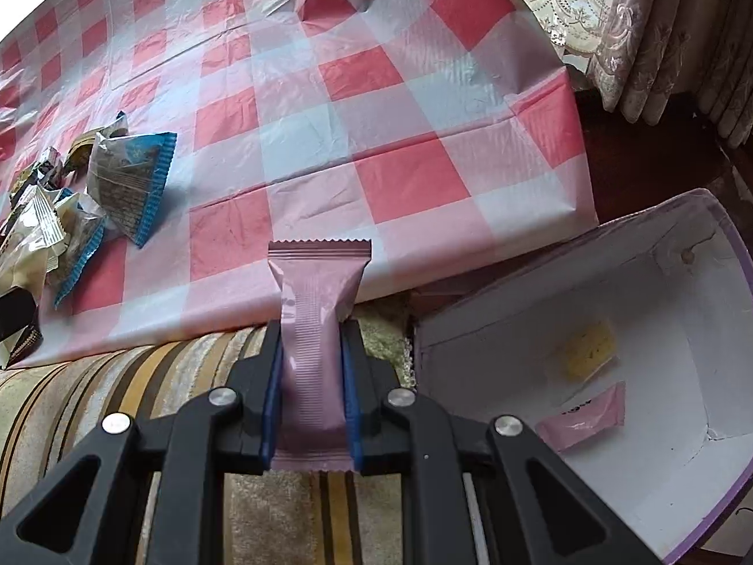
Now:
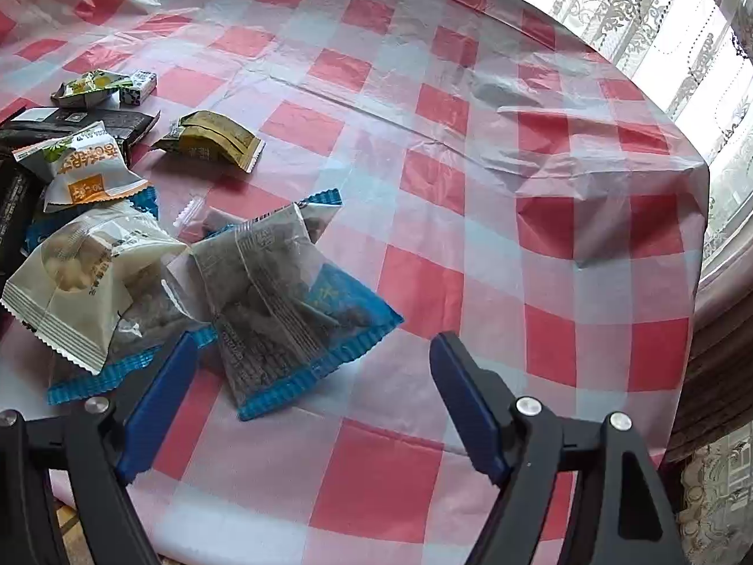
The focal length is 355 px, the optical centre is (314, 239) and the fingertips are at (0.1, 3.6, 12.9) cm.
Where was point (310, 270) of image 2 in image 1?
[118, 150]
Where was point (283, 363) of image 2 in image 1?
[139, 202]
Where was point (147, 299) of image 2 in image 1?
[76, 228]
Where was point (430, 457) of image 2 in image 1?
[257, 195]
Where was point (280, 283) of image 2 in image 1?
[110, 167]
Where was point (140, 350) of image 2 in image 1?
[82, 251]
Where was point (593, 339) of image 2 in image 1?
[407, 42]
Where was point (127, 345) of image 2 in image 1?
[76, 254]
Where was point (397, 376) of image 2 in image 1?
[218, 167]
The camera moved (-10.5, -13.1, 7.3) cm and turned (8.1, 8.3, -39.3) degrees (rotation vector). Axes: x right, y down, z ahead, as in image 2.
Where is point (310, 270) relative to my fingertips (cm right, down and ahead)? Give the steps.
In image 1: (118, 150)
Lens distortion: too large to triangulate
Estimated depth ≈ 14.0 cm
Right of the camera = (x − centre x) × depth ÷ focal length = (310 − 314) × 14.0 ÷ 355 = -0.2 cm
Down from the camera = (y − centre y) × depth ÷ focal length = (270 − 239) × 14.0 ÷ 355 = 1.2 cm
Offset = (right, down, depth) − fingertips = (-0.2, 1.2, 14.0) − (0.1, 3.6, 12.9) = (-0.3, -2.4, 1.1) cm
Would the fingertips close on that exact spot? no
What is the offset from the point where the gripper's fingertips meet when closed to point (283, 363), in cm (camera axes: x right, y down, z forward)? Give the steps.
In image 1: (139, 202)
Lens distortion: too large to triangulate
Estimated depth ≈ 14.2 cm
Right of the camera ≈ -1.3 cm
Down from the camera ≈ 5.2 cm
Offset = (right, down, depth) − fingertips = (-1.3, 5.2, 14.2) − (0.1, 3.6, 12.9) = (-1.4, 1.6, 1.3) cm
Would the fingertips close on that exact spot? no
